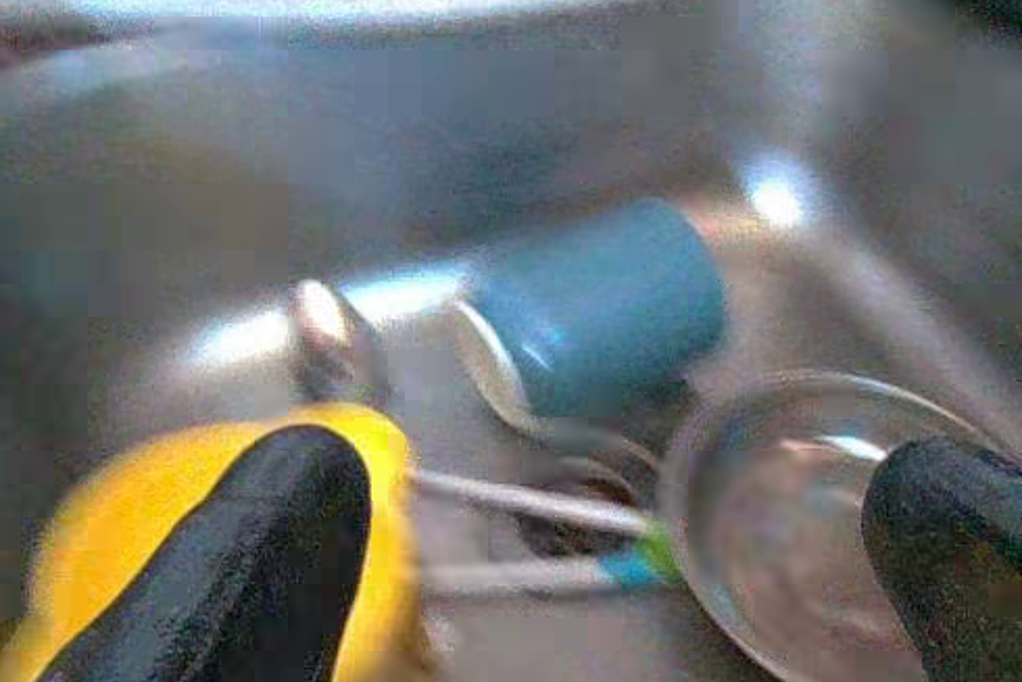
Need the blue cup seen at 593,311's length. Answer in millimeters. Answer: 109mm
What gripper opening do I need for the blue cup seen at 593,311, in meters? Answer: 0.077m
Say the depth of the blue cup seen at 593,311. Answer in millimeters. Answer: 324mm
